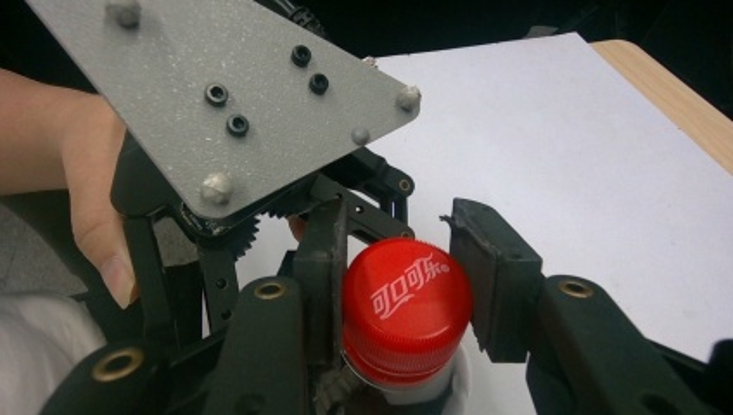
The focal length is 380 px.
(1) Please tell me the depth of the surface at <168, 343> as seen from the camera. Roughly is fine.
Solution: 4 inches
(2) What's the depth of the surface at <218, 184> in this frame? Roughly is fine.
Solution: 3 inches
(3) As seen in the photo, which lies farther from the camera: the surface at <709, 327> or the red cap at <407, 300>?
Solution: the surface at <709, 327>
